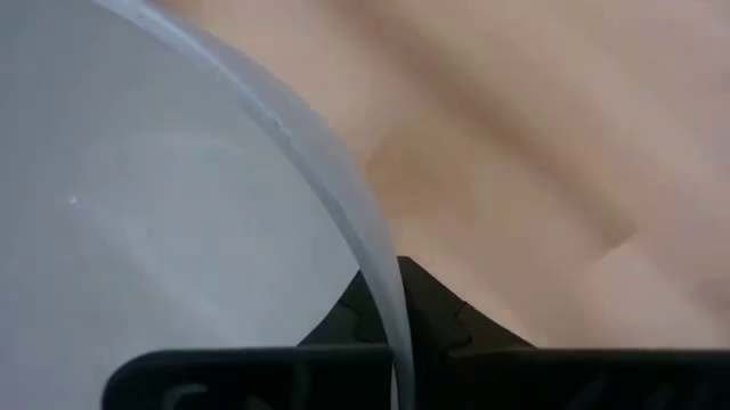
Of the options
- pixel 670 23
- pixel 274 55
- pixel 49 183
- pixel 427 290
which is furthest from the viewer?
pixel 274 55

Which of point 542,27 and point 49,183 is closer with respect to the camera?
point 49,183

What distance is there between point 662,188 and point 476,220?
107 mm

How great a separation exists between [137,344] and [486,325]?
0.146 metres

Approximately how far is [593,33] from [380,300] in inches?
8.60

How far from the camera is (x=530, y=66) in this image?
21.8cm

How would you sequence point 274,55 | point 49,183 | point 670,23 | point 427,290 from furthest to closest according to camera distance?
point 274,55 > point 670,23 > point 49,183 > point 427,290

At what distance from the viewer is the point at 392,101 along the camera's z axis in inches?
9.55

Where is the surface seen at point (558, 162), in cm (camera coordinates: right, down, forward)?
(12.0, -2.8, 22.5)

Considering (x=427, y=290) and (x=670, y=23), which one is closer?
(x=427, y=290)

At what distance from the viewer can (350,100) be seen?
0.818ft

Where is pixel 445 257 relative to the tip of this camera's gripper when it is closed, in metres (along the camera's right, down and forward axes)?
(0.047, 0.017, 0.145)

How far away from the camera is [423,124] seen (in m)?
0.241

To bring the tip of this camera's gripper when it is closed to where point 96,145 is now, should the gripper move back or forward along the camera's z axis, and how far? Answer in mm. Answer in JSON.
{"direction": "forward", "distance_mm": 22}

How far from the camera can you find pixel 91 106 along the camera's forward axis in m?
0.125

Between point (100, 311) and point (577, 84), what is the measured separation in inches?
10.54

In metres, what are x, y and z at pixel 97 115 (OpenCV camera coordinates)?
(-0.092, -0.032, 0.126)

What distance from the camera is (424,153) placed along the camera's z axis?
0.244m

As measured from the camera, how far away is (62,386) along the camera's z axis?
14.7cm

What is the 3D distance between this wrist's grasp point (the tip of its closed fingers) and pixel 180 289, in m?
0.093

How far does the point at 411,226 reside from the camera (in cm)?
25.6

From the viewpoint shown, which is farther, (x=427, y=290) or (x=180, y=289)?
(x=180, y=289)

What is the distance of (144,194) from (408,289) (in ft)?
0.362

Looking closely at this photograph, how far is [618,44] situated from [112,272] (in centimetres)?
27.9

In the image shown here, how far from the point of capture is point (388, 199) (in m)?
0.256

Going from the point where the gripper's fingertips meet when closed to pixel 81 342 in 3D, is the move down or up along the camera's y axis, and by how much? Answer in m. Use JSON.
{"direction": "down", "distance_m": 0.037}

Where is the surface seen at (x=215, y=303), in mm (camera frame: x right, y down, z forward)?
(-59, 38, 146)
